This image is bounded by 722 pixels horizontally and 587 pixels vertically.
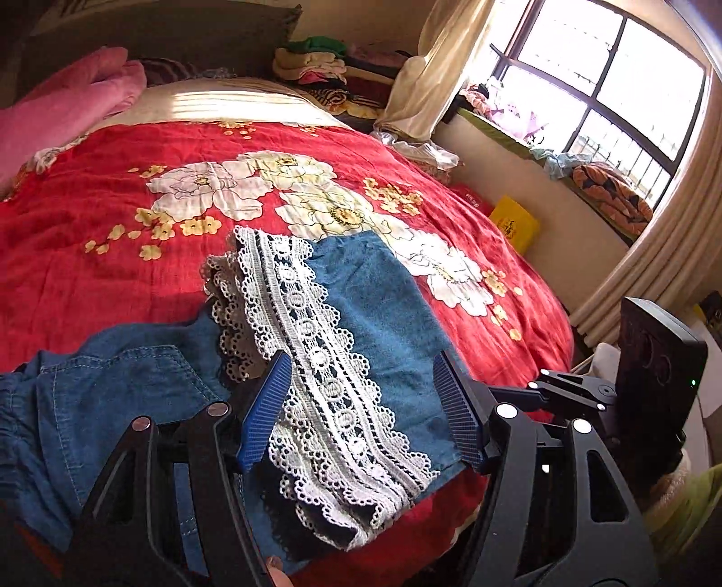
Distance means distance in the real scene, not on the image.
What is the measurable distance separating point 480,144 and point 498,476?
195.5 centimetres

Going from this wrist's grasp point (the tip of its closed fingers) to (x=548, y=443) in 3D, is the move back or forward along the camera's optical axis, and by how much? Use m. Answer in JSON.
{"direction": "back", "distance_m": 0.072}

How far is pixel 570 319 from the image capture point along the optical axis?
3.878 feet

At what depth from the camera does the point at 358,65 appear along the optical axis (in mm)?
1391

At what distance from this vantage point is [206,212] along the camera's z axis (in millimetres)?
259

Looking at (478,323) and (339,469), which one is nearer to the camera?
(339,469)

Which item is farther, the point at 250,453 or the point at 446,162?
the point at 446,162

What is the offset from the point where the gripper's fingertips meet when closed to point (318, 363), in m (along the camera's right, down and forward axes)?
(-0.025, 0.010, 0.031)

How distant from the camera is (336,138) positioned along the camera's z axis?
0.594m

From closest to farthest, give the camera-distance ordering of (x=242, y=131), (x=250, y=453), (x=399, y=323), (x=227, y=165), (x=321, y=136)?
(x=250, y=453) < (x=399, y=323) < (x=227, y=165) < (x=242, y=131) < (x=321, y=136)

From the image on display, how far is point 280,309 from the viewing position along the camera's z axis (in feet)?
0.552

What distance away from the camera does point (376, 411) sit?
0.162 metres

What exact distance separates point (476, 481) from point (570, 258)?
1.546 m

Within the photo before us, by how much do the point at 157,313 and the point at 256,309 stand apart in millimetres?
89

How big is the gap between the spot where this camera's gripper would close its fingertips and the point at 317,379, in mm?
39

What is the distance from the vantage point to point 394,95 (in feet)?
4.932

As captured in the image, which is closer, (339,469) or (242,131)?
(339,469)

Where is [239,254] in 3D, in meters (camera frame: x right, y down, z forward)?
(-0.080, -0.022, 0.171)

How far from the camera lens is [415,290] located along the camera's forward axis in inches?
9.68

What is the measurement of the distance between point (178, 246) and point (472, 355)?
299 millimetres

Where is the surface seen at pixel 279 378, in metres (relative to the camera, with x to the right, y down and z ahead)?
(-0.032, 0.036, 0.104)

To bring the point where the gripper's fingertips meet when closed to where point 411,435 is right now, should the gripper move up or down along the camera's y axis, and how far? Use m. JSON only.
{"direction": "down", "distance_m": 0.065}

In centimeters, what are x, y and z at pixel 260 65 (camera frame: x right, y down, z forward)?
(-69.5, -155.2, 137.8)

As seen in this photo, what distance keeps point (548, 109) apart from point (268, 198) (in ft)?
8.171

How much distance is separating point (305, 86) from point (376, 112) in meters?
0.496

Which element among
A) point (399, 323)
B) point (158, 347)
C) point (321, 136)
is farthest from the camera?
point (321, 136)

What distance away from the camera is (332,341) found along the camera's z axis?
17.7 cm
